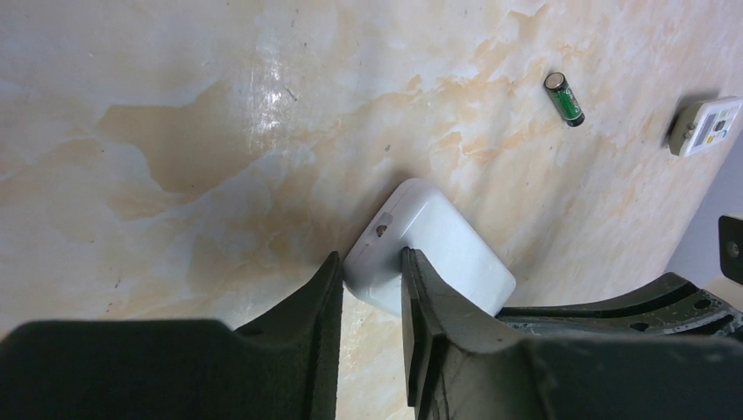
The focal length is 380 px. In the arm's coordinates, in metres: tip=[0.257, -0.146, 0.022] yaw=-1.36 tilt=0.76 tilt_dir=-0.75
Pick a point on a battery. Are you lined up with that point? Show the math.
Battery: pixel (563, 98)
Going straight down, the gripper lands at: (377, 259)
Offset right in the image ≈ 0.123 m
Offset up in the image ≈ 0.049 m
Image right, in the arm's axes = (cos(yaw), sin(yaw)) = (cos(-1.36), sin(-1.36)) = (0.209, -0.978)
Image up, in the arm's axes = (-sin(yaw), cos(yaw)) = (0.978, 0.209)
Move = offset right × image right + offset up × image up = 0.123 × (0.209, -0.978) + 0.049 × (0.978, 0.209) = (0.074, -0.110) m
Goal = tip + move = (0.257, -0.146) + (0.074, -0.110) = (0.331, -0.256) m
Distance to move = √(0.074² + (-0.110)²) = 0.133 m
Lined up (within 0.02 m)? 0.133 ≥ 0.02, so no
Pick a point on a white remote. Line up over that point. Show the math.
White remote: pixel (442, 249)
Going straight down, the gripper lands at: (377, 259)
Offset right in the image ≈ 0.032 m
Offset up in the image ≈ -0.005 m (measured parallel to the ground, though from here the point appears above the landing spot)
Image right, in the arm's axes = (cos(yaw), sin(yaw)) = (cos(-1.36), sin(-1.36)) = (0.209, -0.978)
Image up, in the arm's axes = (-sin(yaw), cos(yaw)) = (0.978, 0.209)
Move = offset right × image right + offset up × image up = 0.032 × (0.209, -0.978) + (-0.005) × (0.978, 0.209) = (0.002, -0.032) m
Goal = tip + move = (0.257, -0.146) + (0.002, -0.032) = (0.259, -0.178) m
Distance to move = √(0.002² + (-0.032)²) = 0.032 m
Lined up before moving (within 0.02 m)? 0.032 ≥ 0.02, so no
